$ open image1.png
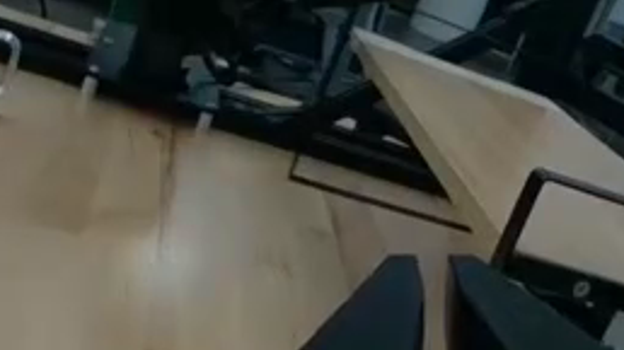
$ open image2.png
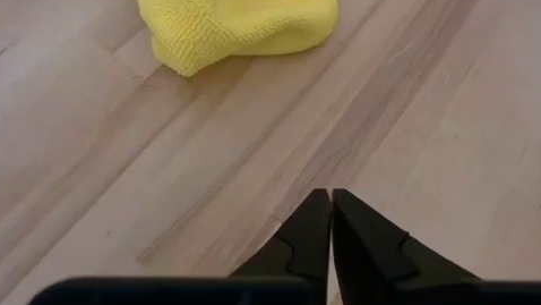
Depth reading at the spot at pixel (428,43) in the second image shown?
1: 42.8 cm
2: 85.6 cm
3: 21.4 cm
3
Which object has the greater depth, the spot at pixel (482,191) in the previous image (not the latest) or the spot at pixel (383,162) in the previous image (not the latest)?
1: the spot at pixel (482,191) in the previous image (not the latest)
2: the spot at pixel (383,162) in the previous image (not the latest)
2
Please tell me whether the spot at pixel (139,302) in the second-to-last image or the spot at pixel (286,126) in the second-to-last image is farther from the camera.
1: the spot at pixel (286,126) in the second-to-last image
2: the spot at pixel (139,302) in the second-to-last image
1
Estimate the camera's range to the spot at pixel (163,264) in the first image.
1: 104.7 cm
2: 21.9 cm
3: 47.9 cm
3
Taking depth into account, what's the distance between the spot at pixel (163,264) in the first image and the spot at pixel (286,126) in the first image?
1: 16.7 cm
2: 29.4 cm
2
